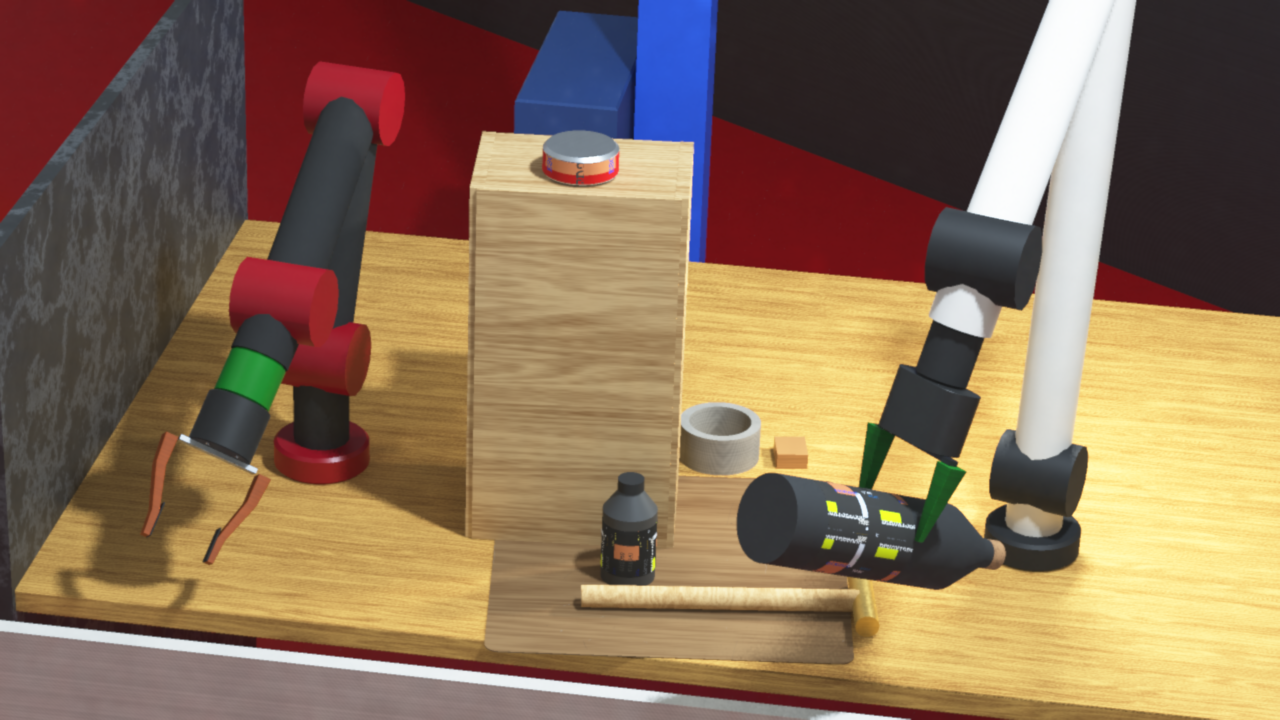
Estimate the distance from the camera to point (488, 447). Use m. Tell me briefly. 3.75 metres, roughly.
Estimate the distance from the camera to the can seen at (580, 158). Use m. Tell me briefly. 3.60 metres, roughly.
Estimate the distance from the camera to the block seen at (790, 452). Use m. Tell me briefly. 3.98 metres, roughly.
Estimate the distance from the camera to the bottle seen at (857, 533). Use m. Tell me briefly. 3.17 metres, roughly.
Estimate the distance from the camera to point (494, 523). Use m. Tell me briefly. 3.79 metres, roughly.
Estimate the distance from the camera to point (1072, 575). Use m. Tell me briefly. 3.78 metres, roughly.
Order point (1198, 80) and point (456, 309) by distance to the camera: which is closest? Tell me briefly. The closer one is point (456, 309).
